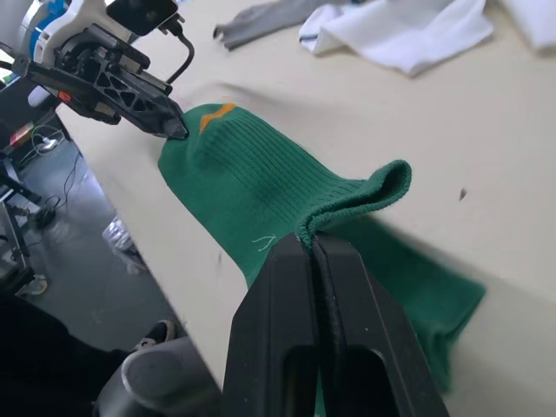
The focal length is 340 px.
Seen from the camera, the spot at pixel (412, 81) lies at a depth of 25.2 cm.
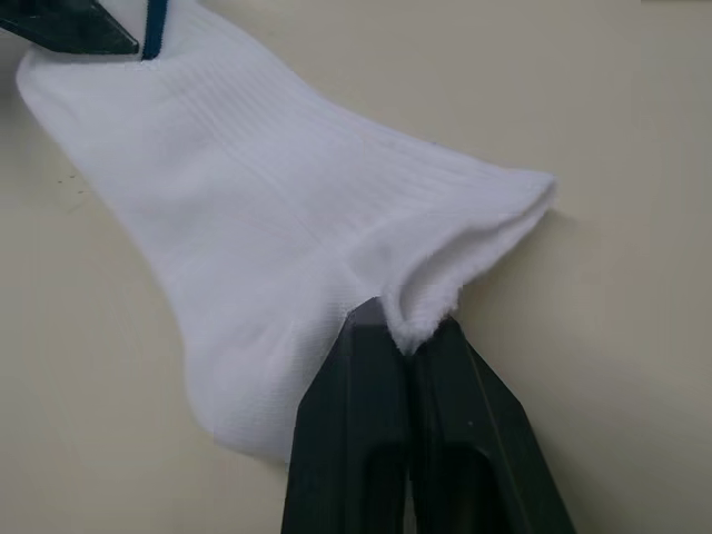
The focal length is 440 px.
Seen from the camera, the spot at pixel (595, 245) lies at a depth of 10.4 cm.
